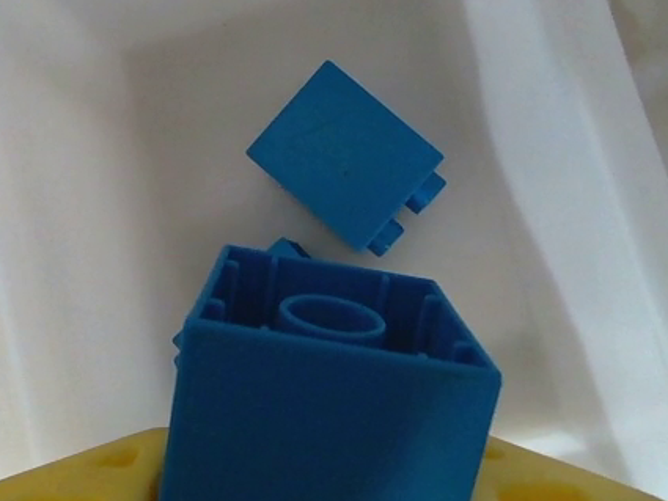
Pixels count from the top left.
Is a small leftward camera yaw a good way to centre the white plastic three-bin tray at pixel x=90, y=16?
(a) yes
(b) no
(a) yes
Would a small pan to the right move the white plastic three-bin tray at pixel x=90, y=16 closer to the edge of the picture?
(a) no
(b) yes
(b) yes
